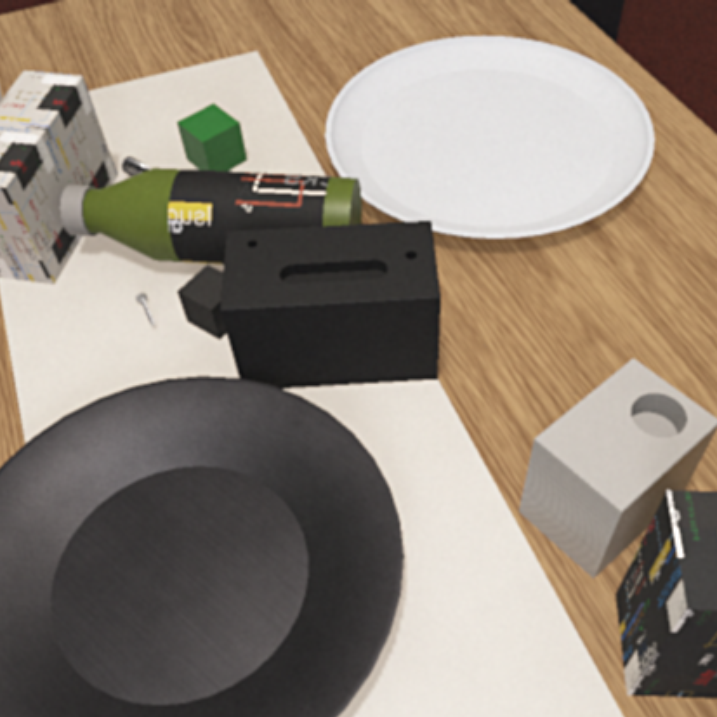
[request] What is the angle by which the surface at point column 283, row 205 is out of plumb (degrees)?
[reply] 61
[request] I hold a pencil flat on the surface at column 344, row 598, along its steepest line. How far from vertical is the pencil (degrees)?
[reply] 67
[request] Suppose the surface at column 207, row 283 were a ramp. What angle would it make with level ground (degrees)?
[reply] 0
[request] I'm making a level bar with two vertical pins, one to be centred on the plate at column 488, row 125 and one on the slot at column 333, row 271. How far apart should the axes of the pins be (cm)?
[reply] 21
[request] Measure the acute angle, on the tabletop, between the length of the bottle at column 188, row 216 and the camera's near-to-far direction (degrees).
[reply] 79
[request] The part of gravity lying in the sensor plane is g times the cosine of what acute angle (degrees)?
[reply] 51
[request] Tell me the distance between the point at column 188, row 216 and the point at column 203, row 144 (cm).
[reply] 9
